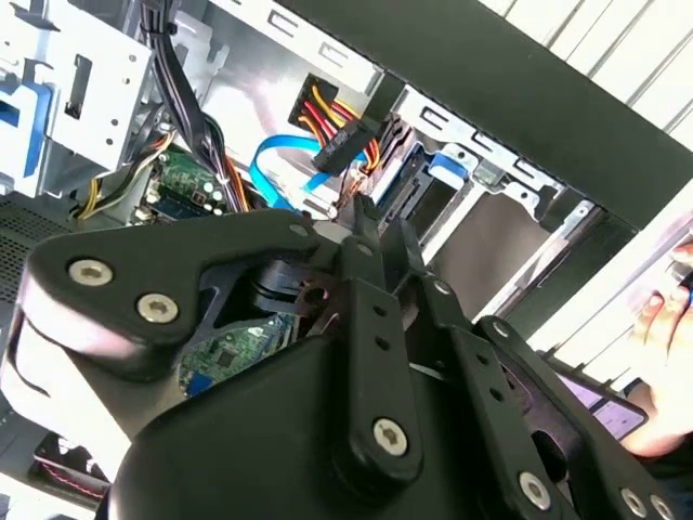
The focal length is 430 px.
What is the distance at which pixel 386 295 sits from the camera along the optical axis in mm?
103

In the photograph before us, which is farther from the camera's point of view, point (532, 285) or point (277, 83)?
point (277, 83)

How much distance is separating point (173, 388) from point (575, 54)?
0.354 metres

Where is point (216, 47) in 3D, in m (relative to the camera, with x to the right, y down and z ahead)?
(-0.081, -0.132, 0.268)

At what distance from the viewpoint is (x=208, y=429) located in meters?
0.061

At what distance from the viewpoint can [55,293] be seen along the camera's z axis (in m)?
0.066

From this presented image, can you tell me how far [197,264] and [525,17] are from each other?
319 millimetres

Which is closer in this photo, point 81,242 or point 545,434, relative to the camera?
point 81,242

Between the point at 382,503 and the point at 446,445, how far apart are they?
21 mm

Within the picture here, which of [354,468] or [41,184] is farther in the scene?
[41,184]

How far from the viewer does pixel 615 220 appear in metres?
0.184

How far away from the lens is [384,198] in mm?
215

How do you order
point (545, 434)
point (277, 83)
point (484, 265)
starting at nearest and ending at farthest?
point (545, 434), point (484, 265), point (277, 83)

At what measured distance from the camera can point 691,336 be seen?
0.364 meters

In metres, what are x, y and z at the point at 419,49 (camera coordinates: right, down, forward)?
(0.028, -0.077, 0.158)

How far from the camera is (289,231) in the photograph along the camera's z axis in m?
0.114

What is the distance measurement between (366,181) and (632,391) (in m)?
0.411

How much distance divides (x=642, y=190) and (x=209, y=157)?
9.74 inches

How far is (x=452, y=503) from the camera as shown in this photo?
2.68 inches

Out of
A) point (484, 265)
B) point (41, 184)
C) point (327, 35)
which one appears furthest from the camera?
point (484, 265)

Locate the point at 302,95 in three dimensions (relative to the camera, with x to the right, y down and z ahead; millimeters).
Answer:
(-19, -72, 191)

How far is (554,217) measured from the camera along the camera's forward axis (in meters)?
0.191

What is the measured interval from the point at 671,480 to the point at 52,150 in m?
0.703
